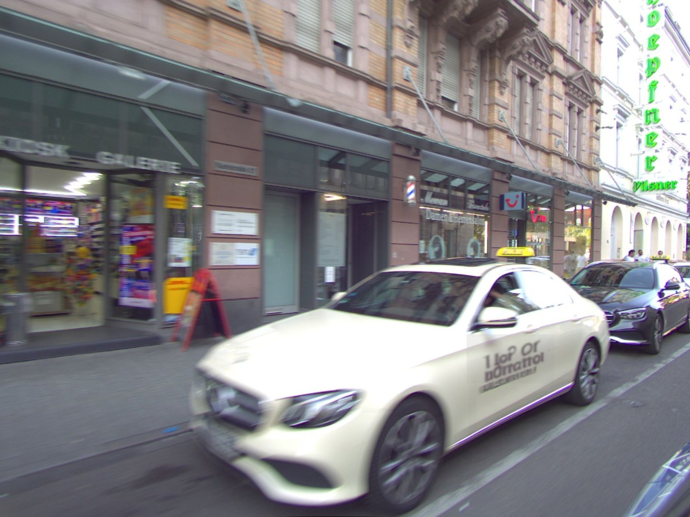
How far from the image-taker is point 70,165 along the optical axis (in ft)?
20.4

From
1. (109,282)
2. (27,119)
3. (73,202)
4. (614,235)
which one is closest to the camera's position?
(27,119)

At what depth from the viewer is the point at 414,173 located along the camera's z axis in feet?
33.2

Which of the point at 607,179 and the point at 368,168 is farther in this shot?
the point at 607,179

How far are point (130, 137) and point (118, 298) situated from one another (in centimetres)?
249

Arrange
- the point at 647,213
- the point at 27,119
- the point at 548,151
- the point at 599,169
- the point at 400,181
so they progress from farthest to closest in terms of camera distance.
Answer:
the point at 647,213 → the point at 599,169 → the point at 548,151 → the point at 400,181 → the point at 27,119

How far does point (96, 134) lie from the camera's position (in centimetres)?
557

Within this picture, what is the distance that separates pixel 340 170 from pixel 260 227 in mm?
2362

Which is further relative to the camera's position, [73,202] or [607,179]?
[607,179]

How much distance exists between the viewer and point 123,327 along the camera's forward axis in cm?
635

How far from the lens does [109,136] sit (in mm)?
5680

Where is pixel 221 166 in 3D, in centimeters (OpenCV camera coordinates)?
(-197, -143, 678)

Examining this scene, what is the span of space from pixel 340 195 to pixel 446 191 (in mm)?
3808

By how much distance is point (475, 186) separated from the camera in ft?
42.4

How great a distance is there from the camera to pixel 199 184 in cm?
647

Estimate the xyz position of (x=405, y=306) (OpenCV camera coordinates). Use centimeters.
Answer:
(69, 54, 500)

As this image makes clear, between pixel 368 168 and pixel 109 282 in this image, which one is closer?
pixel 109 282

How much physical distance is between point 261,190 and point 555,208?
38.9ft

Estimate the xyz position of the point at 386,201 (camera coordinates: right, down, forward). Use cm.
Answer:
(92, -124, 968)

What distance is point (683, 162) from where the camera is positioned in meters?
30.5

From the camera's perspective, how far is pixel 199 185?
6.46 metres

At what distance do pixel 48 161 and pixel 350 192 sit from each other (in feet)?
16.9

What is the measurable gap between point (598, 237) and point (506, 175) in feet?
27.3
